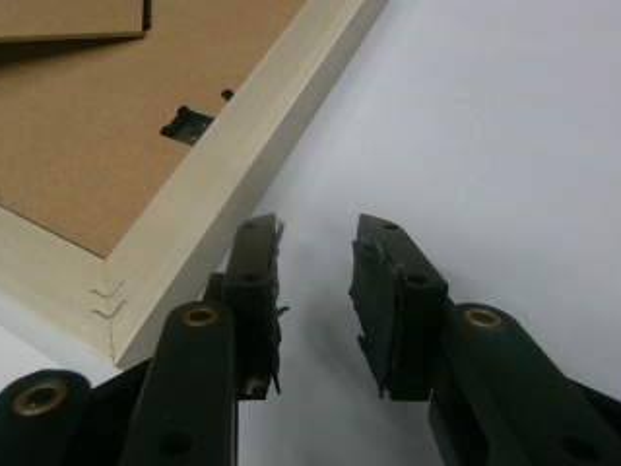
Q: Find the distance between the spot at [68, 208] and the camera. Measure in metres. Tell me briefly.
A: About 0.135m from the camera.
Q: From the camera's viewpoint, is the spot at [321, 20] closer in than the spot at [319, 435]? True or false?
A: false
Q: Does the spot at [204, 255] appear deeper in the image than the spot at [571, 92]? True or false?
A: false
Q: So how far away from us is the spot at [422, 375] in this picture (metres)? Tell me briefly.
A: About 0.079m.
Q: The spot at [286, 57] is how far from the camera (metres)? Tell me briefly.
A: About 0.158m from the camera.
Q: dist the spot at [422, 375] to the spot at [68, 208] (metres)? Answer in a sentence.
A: I get 0.120m.
